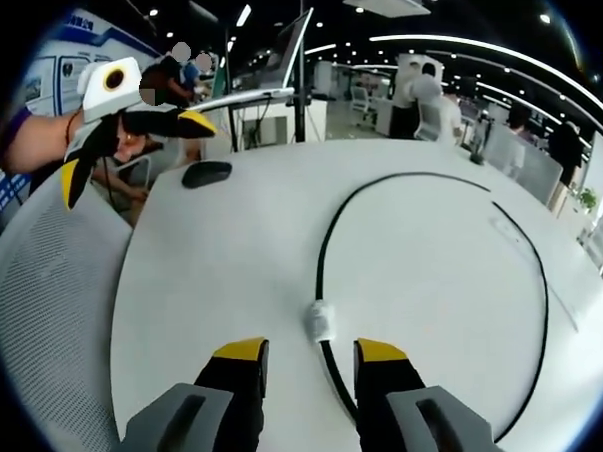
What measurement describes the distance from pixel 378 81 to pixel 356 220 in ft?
16.227

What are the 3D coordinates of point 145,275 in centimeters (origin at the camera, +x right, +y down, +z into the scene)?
(-17.8, 5.3, 18.8)

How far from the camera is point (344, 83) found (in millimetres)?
4403

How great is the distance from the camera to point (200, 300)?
0.170 metres

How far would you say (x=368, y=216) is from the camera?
0.899 feet

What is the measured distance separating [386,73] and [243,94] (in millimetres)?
4952

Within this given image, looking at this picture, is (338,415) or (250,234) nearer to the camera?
(338,415)

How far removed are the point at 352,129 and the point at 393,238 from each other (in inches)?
162.15

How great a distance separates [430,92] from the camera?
192.6 centimetres

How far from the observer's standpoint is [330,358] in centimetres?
12.5

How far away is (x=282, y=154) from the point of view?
46.4 centimetres

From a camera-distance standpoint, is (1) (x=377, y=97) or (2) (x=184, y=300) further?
(1) (x=377, y=97)

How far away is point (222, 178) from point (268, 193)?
102 millimetres

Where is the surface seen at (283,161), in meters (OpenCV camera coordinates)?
(-0.038, -0.135, 0.428)

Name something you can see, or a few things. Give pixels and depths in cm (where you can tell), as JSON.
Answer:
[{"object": "grey mesh chair", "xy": [45, 289]}, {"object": "cable", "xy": [325, 240]}, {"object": "gland", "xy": [319, 320], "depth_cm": 14.2}, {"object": "dark computer mouse", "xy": [207, 173], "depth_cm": 33.9}]

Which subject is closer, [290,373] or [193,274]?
[290,373]

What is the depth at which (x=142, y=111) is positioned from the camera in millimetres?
158

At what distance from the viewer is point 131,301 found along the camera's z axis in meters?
0.159
